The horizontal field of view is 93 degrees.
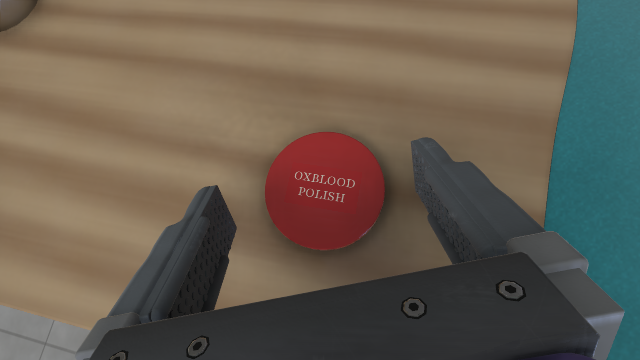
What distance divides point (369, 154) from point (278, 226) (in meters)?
0.070

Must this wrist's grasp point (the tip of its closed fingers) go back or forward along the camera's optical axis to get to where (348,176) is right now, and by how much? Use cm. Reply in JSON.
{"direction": "forward", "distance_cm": 3.2}

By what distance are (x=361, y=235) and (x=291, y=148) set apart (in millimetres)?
70

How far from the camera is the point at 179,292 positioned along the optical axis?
0.102 meters

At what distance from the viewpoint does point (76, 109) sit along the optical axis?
240mm

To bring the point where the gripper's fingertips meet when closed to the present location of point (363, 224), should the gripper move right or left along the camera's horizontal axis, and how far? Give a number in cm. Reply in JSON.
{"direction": "right", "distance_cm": 2.6}

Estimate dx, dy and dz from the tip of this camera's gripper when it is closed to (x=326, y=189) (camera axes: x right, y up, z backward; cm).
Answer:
(0.5, -0.2, -3.1)

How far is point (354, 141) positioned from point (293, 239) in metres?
0.071

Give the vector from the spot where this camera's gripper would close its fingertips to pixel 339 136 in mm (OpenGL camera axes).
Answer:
(13, 31, -39)

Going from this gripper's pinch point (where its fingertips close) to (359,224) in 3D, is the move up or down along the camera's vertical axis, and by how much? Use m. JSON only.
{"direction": "down", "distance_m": 0.022}

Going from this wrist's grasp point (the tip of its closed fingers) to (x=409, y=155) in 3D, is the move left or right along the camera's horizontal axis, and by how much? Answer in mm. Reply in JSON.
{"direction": "right", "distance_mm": 58}

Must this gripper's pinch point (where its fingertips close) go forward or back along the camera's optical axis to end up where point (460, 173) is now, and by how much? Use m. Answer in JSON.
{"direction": "back", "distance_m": 0.045}

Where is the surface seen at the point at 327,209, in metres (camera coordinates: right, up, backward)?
(0.004, -0.018, -0.182)

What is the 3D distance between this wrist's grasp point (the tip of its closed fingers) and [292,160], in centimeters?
4.6

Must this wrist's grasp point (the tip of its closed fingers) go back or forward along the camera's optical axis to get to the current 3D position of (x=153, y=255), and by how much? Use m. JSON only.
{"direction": "back", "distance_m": 0.044}

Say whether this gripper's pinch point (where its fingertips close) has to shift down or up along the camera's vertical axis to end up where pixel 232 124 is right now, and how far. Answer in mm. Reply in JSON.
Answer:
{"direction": "up", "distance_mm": 43}

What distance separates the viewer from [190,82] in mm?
232

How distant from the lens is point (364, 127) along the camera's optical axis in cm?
20.3

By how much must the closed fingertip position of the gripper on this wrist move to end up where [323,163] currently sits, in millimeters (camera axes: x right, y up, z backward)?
(3, 14, -36)

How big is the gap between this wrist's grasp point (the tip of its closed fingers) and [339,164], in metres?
0.039
